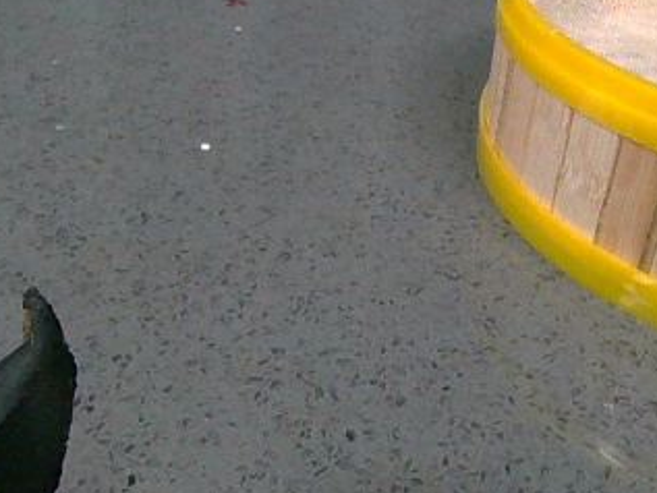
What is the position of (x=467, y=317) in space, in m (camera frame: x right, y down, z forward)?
(0.040, 0.020, 0.239)

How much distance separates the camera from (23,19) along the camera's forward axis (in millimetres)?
405

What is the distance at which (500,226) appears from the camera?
0.28 metres

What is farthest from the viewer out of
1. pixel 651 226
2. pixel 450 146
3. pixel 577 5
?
pixel 577 5

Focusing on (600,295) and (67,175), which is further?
(67,175)

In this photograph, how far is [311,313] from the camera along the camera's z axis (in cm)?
23.8

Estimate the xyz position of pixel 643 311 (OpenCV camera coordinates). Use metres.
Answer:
(0.090, 0.019, 0.237)

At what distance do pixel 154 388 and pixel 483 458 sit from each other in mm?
83

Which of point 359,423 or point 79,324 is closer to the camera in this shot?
point 359,423

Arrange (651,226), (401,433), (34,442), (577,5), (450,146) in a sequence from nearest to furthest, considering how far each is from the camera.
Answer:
1. (34,442)
2. (401,433)
3. (651,226)
4. (450,146)
5. (577,5)

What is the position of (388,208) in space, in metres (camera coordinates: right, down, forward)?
(0.021, -0.013, 0.282)

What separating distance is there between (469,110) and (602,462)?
18.1 centimetres

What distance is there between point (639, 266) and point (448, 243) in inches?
2.37

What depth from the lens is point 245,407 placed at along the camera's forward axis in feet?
0.69

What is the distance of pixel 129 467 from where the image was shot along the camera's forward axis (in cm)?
19.4

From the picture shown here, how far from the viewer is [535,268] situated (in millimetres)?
258

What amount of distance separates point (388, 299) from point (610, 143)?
7.6 cm

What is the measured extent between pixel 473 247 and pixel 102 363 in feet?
0.39

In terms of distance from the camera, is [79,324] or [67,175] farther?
[67,175]

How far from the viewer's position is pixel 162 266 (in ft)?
0.83

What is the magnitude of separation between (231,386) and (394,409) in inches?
1.65

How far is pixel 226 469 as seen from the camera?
194 millimetres

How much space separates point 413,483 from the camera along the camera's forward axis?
0.19 meters
